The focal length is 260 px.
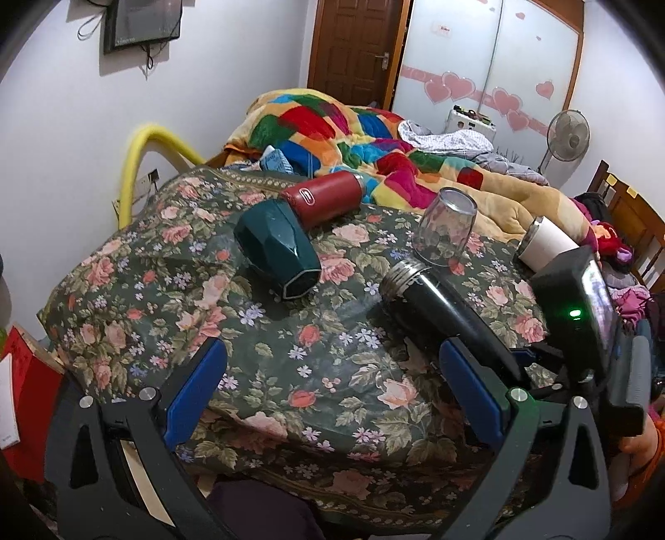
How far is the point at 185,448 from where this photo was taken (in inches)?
7.35

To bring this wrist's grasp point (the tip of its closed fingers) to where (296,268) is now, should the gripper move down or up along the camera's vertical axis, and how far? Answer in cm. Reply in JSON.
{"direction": "up", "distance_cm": 3.4}

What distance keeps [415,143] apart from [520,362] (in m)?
0.913

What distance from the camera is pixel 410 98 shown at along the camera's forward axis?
1.670 meters

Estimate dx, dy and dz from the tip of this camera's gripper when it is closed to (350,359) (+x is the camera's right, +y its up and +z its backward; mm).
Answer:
(16, -48, -89)

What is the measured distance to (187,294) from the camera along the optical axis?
300mm

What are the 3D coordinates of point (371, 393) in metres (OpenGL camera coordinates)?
(0.033, -0.108, -0.199)

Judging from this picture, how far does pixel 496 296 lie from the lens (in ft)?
0.928

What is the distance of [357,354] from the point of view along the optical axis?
0.735 ft

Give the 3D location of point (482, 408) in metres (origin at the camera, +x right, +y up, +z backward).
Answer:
(0.051, -0.048, -0.067)

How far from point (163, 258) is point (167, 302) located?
6.4cm

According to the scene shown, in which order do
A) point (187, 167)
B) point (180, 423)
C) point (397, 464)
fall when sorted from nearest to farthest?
point (180, 423) → point (397, 464) → point (187, 167)

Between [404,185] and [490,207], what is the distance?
271mm

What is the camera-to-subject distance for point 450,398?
0.644ft

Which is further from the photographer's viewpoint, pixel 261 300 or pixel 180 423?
pixel 261 300

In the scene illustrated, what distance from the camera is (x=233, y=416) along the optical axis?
0.175 m

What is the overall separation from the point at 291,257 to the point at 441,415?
7.81 inches

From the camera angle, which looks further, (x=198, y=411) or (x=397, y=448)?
(x=397, y=448)

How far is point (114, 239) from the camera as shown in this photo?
35.0 cm

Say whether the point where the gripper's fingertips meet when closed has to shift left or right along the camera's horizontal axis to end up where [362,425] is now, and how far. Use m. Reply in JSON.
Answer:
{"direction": "right", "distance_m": 0.024}

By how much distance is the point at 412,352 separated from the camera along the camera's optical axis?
0.227 metres

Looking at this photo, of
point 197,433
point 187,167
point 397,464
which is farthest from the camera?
point 187,167

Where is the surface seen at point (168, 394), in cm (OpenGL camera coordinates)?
(-5.7, -4.3, -6.6)

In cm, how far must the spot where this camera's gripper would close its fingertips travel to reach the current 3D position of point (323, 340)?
10.6

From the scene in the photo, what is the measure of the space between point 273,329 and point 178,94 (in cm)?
139.9

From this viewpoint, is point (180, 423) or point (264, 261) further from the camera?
point (264, 261)

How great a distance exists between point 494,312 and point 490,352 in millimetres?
123
